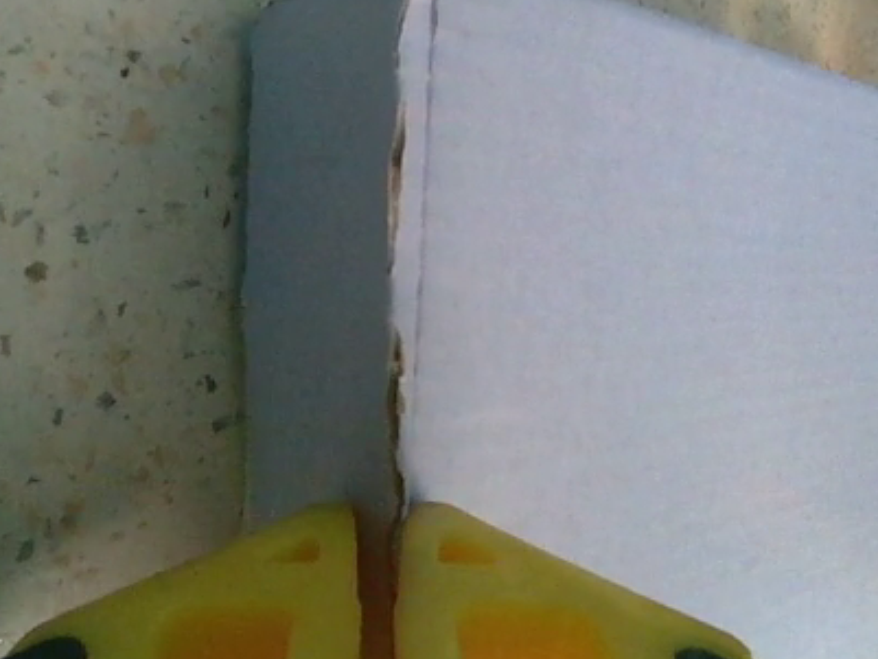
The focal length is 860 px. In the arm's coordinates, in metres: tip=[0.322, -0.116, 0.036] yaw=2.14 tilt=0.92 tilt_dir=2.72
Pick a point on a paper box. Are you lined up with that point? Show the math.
Paper box: pixel (611, 279)
Where the gripper would land if lowered vertically: (230, 503)
Offset right in the image ≈ 0.035 m
Offset up in the image ≈ 0.030 m
Image right, in the arm's axes = (cos(yaw), sin(yaw)) = (cos(2.14), sin(2.14)) = (-0.539, 0.842)
Image up, in the arm's axes = (-sin(yaw), cos(yaw)) = (-0.842, -0.539)
Move = offset right * image right + offset up * image up = 0.035 * (-0.539, 0.842) + 0.030 * (-0.842, -0.539) = (-0.044, 0.013) m
New position = tip + move = (0.322, -0.116) + (-0.044, 0.013) = (0.278, -0.103) m
Length of the move = sqrt((-0.044)^2 + 0.013^2) = 0.046 m
Lined up (within 0.02 m)? 0.046 >= 0.02, so no
